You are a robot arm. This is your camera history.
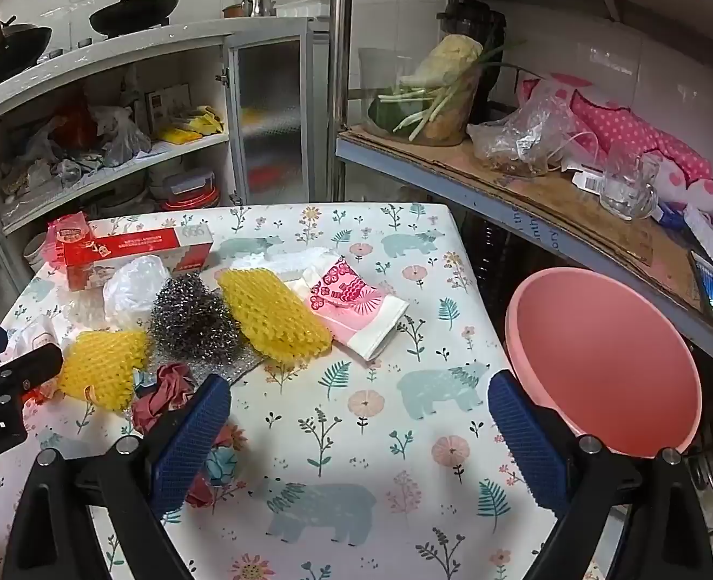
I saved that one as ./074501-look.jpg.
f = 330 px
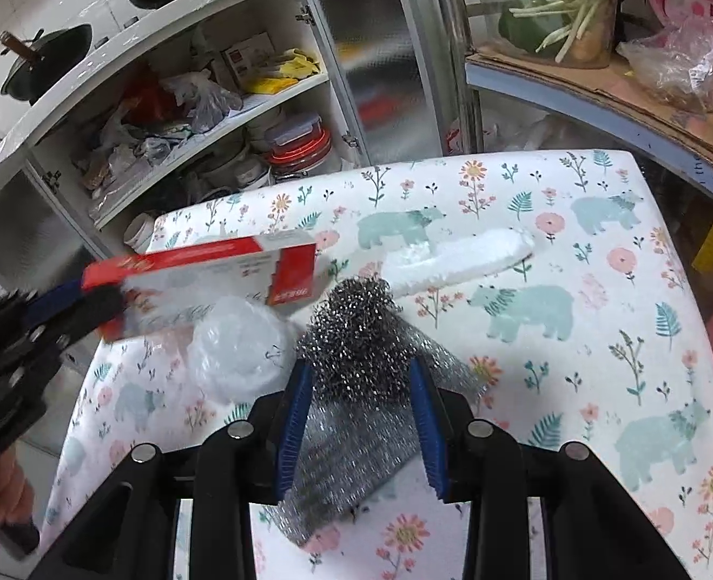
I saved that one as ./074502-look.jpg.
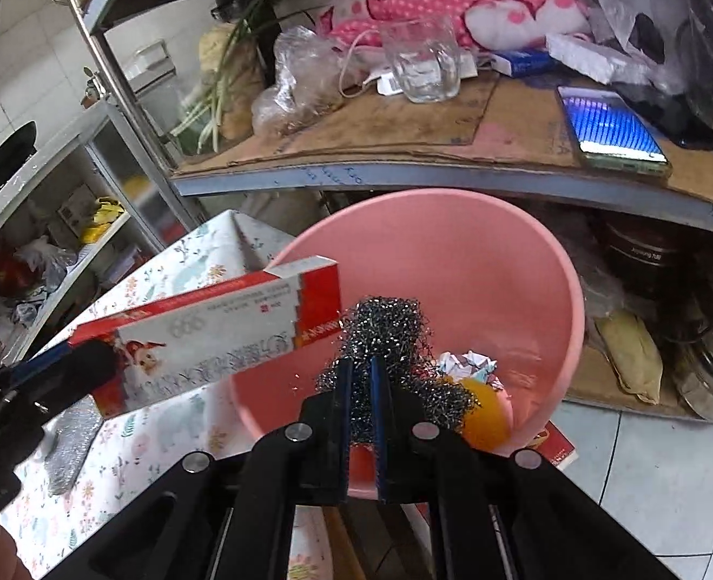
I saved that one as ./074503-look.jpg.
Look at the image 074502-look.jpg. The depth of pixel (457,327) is 18.9 centimetres.
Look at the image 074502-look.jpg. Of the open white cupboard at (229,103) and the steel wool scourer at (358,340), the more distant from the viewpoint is the open white cupboard.
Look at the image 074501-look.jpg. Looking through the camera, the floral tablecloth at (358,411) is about 20.0 centimetres away.
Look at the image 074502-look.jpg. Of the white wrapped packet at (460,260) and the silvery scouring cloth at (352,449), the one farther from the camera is the white wrapped packet.
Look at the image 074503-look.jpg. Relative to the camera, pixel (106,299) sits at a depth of 35.8 centimetres.
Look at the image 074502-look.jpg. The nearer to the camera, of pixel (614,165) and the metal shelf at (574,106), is pixel (614,165).
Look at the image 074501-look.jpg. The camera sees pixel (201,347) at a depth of 20.4 centimetres.
